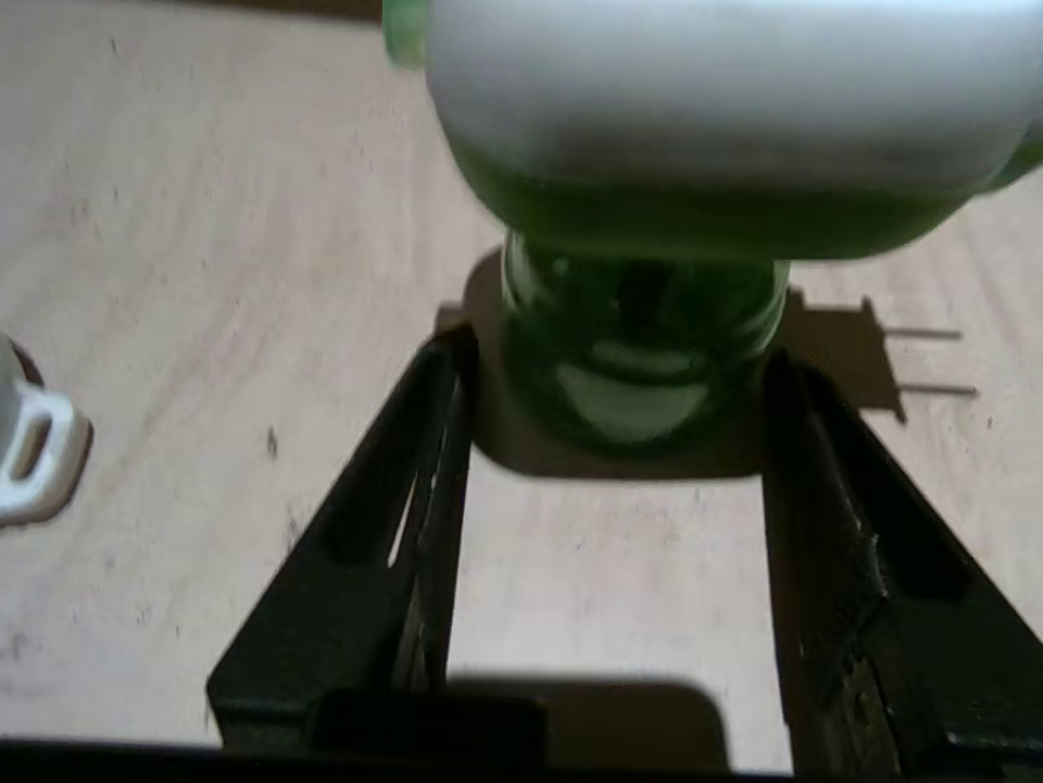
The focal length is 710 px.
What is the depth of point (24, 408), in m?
0.109
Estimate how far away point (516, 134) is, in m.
0.058
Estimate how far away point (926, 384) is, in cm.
13.3
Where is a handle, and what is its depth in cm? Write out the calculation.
Location: (22, 496)
Endpoints: (9, 523), (59, 394)
Apparent span = √((59 − 9)² + (523 − 394)²) = 138 px
True span ≈ 2.0 cm
Depth = focal length × true span / apparent span = 710 × 2.0 / 138 = 10.3 cm
